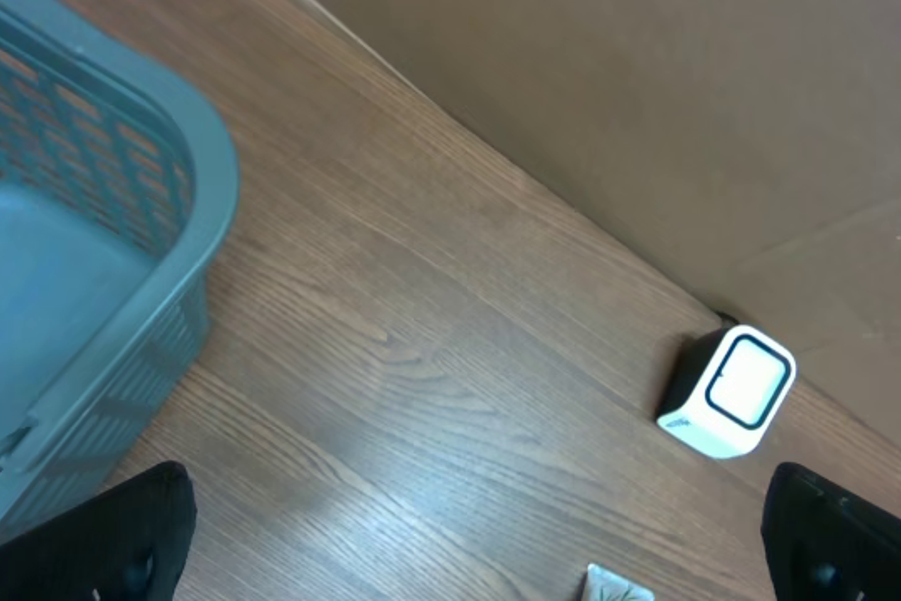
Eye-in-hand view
### In the camera's picture, would you move the gripper up or down to point at the grey plastic basket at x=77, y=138? Format: JSON
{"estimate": "up"}

### sideways offset the grey plastic basket vs gripper
Give it in inches. Format: JSON Count right as positive.
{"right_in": -9.4}

### How far does the camera sit from the grey plastic basket (inches)? Format: JSON
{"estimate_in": 12.8}

